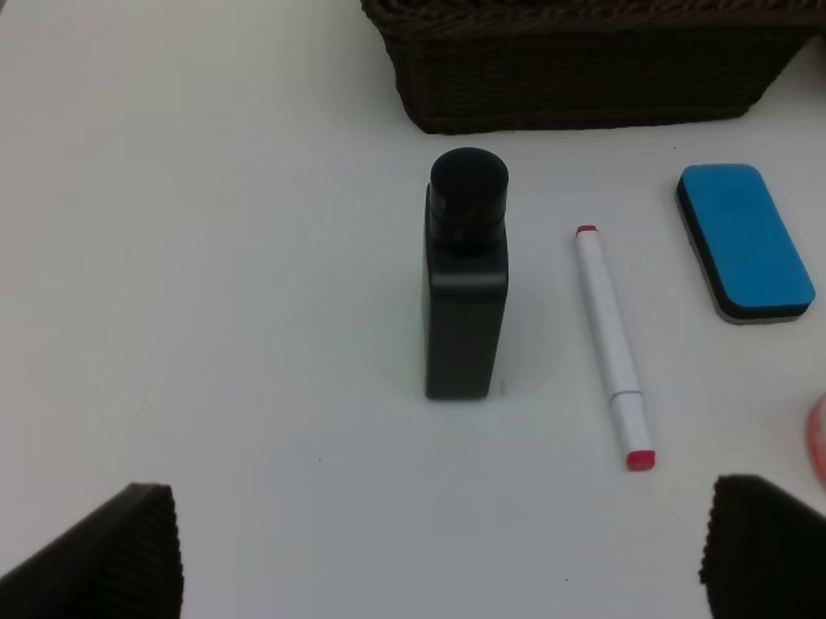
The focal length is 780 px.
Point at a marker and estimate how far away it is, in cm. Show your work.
Position in the image: (609, 346)
Edge pixels: (598, 352), (629, 345)
Apparent size = sqrt((629 - 598)^2 + (352 - 345)^2) = 32 px
Real size ≈ 1.7 cm
Depth = focal length * real size / apparent size = 780 * 1.7 / 32 = 41.4 cm
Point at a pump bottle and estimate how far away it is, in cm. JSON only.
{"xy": [465, 294], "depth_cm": 33.3}
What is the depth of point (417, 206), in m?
0.494
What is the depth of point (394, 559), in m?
0.365
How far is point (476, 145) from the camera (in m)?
0.529
